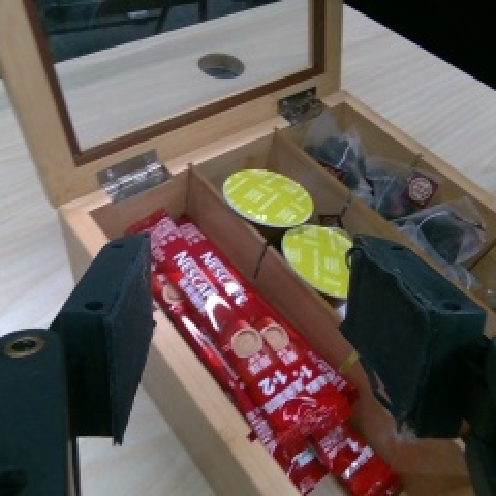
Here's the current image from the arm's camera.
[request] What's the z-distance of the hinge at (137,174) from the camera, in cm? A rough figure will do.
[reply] about 26 centimetres
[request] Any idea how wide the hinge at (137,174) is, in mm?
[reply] about 19 millimetres
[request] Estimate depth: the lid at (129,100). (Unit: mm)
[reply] about 251 millimetres
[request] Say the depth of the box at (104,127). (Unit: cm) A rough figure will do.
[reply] about 24 centimetres
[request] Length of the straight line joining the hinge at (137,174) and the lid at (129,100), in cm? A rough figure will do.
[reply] about 4 centimetres
